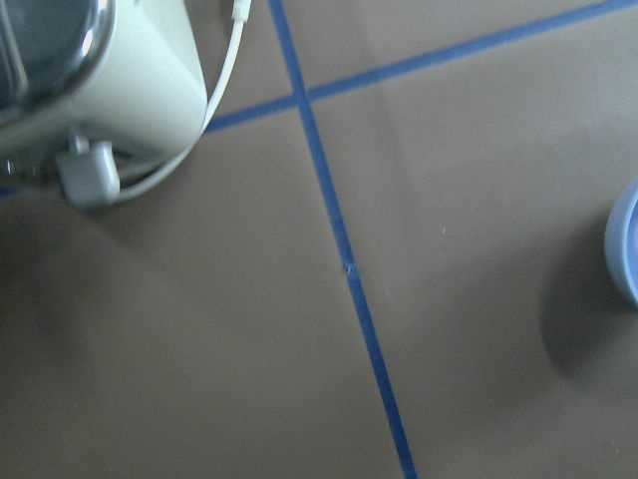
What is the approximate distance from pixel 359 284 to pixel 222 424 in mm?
152

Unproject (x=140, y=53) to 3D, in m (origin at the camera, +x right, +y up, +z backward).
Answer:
(-0.080, 0.085, -0.207)

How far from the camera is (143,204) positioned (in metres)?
0.353

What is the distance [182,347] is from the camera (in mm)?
358

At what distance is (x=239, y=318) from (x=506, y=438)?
227 mm

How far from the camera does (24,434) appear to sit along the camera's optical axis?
0.360 meters

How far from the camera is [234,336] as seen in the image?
1.172ft

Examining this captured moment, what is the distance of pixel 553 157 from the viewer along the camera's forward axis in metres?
0.351

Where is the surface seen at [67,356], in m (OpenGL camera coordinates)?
(-0.195, -0.089, -0.358)

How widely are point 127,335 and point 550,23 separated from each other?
0.399 m

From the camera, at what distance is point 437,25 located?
34.7cm

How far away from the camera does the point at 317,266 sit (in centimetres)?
35.5

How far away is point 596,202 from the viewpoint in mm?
352

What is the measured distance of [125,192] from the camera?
0.347 meters

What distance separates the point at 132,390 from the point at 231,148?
0.202 meters

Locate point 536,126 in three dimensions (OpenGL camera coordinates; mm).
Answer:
(164, 88, -350)

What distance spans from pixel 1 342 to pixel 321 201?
27.1cm

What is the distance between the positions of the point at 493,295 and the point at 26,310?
36.0 cm
